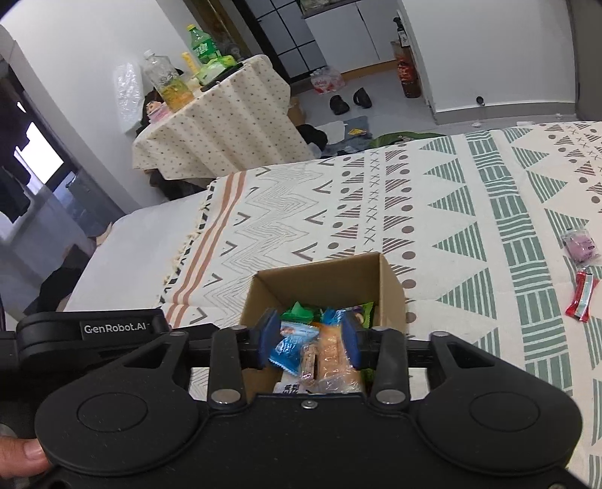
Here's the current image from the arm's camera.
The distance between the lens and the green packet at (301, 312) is 32.2 cm.
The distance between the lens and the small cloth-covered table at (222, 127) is 74.6 cm.
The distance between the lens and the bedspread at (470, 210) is 36.5 cm.
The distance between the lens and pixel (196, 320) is 47.2 cm.
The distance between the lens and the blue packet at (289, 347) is 29.5 cm.
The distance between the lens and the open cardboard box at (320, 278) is 30.1 cm.
